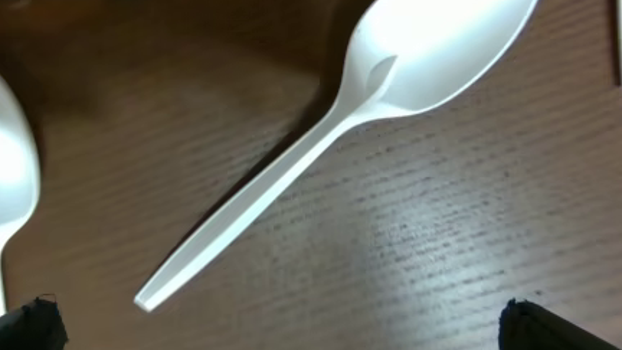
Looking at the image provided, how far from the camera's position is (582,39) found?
5.89 inches

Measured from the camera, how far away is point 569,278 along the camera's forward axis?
18.1 centimetres

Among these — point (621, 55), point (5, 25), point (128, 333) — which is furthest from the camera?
point (128, 333)

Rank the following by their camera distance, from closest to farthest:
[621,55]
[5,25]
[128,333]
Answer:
1. [5,25]
2. [621,55]
3. [128,333]

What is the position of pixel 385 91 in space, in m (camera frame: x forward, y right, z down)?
(0.142, 0.022, -0.025)

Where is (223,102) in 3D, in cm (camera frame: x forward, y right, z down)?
(14.6, -2.8, -2.3)

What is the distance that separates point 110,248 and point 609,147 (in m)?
0.175

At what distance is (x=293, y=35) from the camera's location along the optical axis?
141 mm

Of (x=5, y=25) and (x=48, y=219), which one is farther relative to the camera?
(x=48, y=219)

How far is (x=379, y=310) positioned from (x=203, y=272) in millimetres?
67

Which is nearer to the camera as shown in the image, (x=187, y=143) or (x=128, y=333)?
(x=187, y=143)

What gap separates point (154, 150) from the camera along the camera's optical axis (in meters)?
0.150

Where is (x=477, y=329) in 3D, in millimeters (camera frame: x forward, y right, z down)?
(186, 63, 59)

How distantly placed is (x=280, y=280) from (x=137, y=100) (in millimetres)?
80

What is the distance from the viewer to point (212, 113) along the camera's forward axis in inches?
5.79

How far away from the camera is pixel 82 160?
0.148m

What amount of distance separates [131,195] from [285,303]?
0.068 m

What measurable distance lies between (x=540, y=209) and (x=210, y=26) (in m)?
0.128

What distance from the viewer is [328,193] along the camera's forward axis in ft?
0.526

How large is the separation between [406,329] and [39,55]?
0.160 metres

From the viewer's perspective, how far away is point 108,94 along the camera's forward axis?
14.2 centimetres

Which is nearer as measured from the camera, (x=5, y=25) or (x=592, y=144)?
(x=5, y=25)

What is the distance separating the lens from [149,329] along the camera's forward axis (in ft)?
0.569
